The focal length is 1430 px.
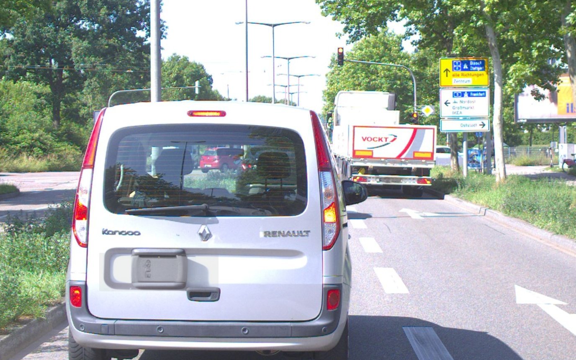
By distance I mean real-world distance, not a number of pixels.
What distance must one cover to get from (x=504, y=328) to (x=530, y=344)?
0.95 meters

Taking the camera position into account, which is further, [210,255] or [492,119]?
[492,119]

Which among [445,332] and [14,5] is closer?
[445,332]

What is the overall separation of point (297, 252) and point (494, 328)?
4518 mm

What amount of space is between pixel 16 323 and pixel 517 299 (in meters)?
5.85

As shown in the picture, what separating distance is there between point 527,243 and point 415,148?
1973 cm

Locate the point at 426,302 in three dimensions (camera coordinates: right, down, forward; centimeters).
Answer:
(135, 119, 1397)

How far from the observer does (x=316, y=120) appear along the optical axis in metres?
8.19

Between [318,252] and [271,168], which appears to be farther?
[271,168]

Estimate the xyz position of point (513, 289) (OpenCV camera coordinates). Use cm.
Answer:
(243, 117, 1545)

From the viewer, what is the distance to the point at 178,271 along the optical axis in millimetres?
8183

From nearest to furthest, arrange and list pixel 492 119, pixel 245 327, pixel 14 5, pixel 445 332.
pixel 245 327, pixel 445 332, pixel 14 5, pixel 492 119

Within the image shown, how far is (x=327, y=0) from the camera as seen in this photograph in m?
58.9

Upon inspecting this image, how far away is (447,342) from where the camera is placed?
1115 cm

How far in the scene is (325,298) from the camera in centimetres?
804

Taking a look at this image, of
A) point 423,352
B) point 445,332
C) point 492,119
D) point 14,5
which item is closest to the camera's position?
point 423,352

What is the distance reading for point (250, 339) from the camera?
7990 mm

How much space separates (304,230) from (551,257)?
12638 millimetres

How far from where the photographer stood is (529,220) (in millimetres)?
27686

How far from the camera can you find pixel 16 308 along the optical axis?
10464 millimetres

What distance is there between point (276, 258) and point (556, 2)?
26.1 m

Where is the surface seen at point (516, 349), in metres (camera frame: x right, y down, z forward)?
(1.74, 1.28, 10.91)

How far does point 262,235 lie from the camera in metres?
8.06
